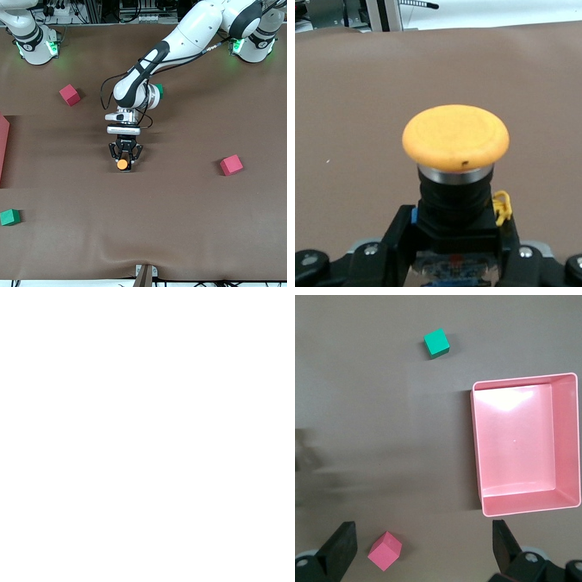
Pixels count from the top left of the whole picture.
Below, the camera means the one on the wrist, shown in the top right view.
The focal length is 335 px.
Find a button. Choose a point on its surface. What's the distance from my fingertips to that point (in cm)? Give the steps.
Where the fingertips would meet: pixel (455, 246), depth ≈ 16.4 cm
Button: pixel (456, 159), depth ≈ 11.1 cm
Ahead = object depth - fingertip depth = 11.1 - 16.4 = -5.3 cm
Right of the fingertips ≈ 0.4 cm
Down from the fingertips ≈ -4.9 cm
Total distance = sqrt(ahead^2 + right^2 + down^2) = sqrt((-5.3)^2 + 0.4^2 + (-4.9)^2) = 7.2 cm
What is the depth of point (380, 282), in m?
0.098
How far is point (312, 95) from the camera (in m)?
0.347
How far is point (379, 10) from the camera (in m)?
0.445
